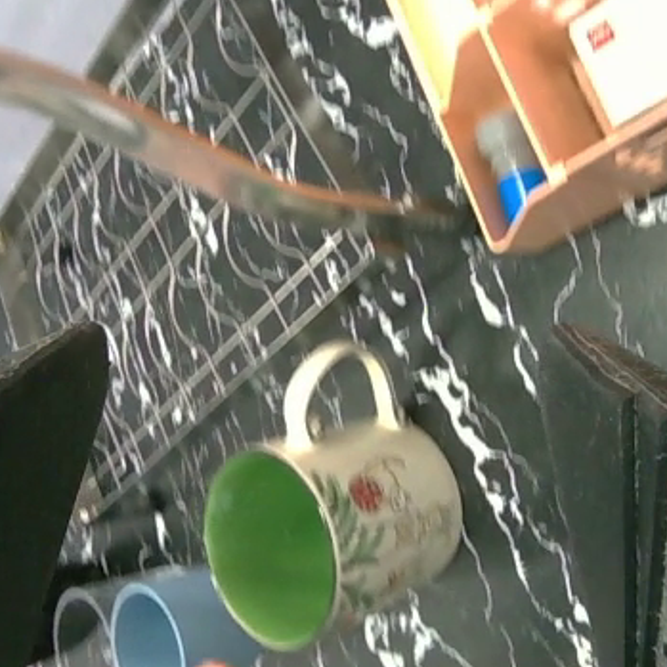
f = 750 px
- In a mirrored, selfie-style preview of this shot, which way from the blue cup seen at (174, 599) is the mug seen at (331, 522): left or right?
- Left.
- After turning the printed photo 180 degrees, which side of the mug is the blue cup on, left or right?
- Right.
